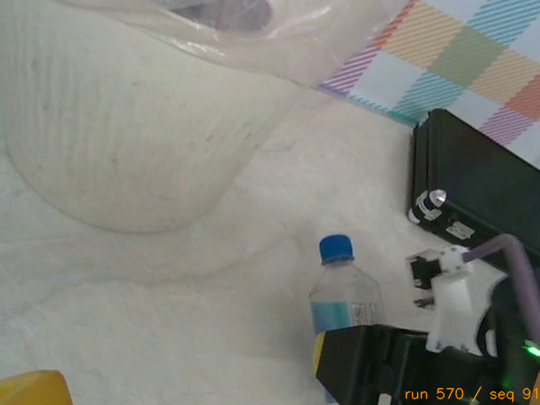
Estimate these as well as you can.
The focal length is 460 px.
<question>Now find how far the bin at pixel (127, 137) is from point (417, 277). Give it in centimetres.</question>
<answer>roughly 22.9 cm</answer>
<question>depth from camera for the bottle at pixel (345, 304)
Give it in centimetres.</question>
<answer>roughly 39.0 cm</answer>
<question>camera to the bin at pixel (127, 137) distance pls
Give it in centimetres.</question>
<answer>roughly 31.0 cm</answer>
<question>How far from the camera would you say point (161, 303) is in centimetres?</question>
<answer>roughly 40.8 cm</answer>
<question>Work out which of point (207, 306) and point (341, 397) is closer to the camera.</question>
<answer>point (341, 397)</answer>
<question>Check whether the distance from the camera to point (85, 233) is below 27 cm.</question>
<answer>no</answer>
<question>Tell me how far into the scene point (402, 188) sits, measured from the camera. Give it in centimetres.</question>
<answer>roughly 65.2 cm</answer>
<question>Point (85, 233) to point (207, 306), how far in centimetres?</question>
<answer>roughly 12.6 cm</answer>
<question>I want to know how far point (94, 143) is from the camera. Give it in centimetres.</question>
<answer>roughly 32.3 cm</answer>
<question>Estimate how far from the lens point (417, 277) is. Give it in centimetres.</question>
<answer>roughly 34.1 cm</answer>
